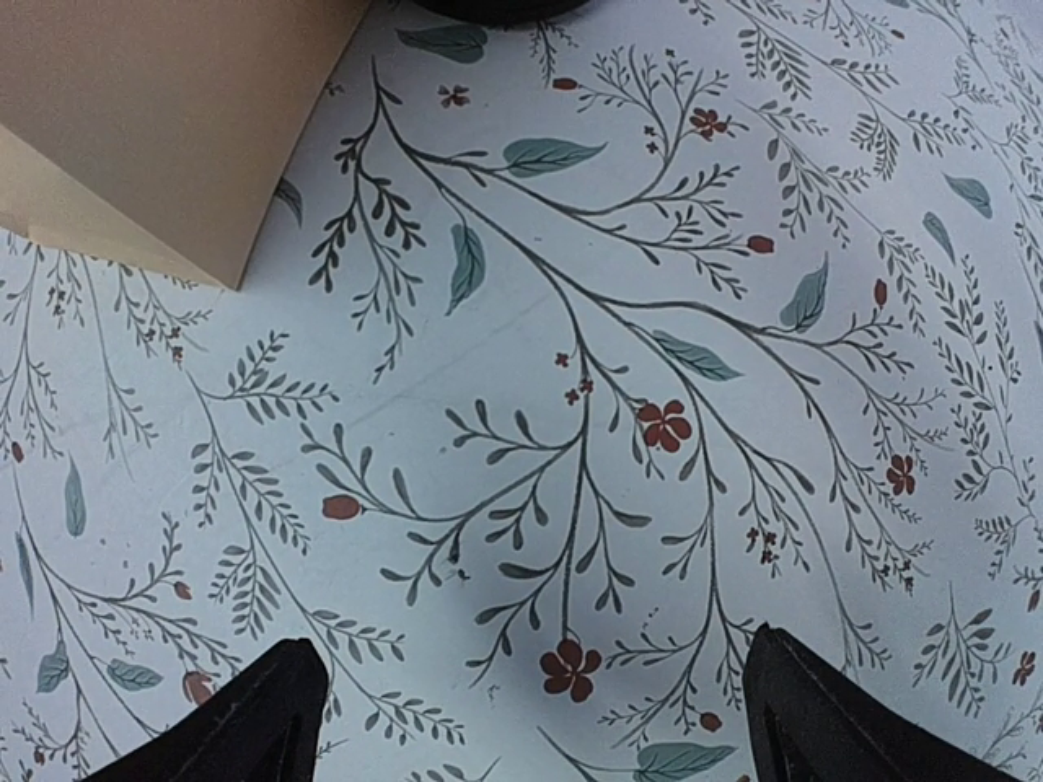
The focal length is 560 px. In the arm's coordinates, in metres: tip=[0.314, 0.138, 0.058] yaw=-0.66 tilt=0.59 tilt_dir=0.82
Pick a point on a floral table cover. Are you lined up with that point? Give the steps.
Floral table cover: pixel (624, 351)
Where the gripper would land: (519, 604)
Gap right in the picture ~ 0.032 m
Gap up in the picture ~ 0.070 m
Picture right, in the arm's axes = (cos(yaw), sin(yaw)) = (cos(-0.66), sin(-0.66)) = (0.790, -0.613)
Picture up, in the arm's axes = (-sin(yaw), cos(yaw)) = (0.613, 0.790)
Move = gap right * picture right + gap up * picture up = 0.032 * (0.790, -0.613) + 0.070 * (0.613, 0.790) = (0.068, 0.036) m
Goal = tip + move = (0.314, 0.138) + (0.068, 0.036) = (0.382, 0.174) m
Length of the move = sqrt(0.068**2 + 0.036**2) = 0.077 m
Lined up (within 0.02 m)? 0.077 >= 0.02, so no
